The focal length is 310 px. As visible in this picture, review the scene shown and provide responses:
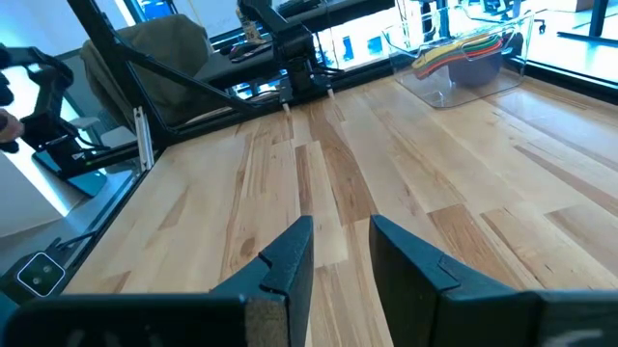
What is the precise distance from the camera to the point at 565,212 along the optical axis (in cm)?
27.4

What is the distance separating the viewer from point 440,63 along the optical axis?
46.9 cm

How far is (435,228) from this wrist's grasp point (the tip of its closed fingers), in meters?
0.224

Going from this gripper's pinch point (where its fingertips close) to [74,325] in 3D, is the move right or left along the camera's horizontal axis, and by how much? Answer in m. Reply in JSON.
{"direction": "left", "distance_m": 0.037}

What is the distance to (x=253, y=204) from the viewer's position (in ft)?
1.417

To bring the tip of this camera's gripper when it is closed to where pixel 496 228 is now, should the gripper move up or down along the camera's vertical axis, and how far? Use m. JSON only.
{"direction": "down", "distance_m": 0.032}

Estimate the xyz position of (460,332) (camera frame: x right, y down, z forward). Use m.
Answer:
(0.025, 0.027, 0.053)

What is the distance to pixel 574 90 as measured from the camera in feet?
1.436

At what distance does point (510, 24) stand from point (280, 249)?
525 millimetres

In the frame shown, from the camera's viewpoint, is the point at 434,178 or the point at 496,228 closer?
the point at 496,228

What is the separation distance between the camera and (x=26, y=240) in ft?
8.866

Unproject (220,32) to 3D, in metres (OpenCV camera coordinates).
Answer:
(-0.968, -1.453, 3.184)

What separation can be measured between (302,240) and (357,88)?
2.211 feet

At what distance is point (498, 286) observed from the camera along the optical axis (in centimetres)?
6.2

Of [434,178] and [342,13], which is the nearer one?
[434,178]

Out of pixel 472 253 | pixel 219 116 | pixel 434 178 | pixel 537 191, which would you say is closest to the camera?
pixel 472 253

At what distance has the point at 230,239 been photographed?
380mm

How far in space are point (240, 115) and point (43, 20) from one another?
3165mm

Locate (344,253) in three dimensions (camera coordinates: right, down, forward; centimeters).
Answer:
(2.9, 7.9, 31.0)

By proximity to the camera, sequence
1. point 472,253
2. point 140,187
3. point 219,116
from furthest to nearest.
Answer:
point 219,116
point 140,187
point 472,253

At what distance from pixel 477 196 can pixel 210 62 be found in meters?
1.246

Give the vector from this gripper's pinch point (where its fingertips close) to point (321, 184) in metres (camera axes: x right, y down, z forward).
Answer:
(-0.003, -0.004, 0.316)

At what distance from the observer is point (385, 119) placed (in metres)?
0.537

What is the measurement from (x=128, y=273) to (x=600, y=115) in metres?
0.605

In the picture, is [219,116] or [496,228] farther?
[219,116]

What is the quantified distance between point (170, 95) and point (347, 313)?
126.2 cm

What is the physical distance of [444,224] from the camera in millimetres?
304
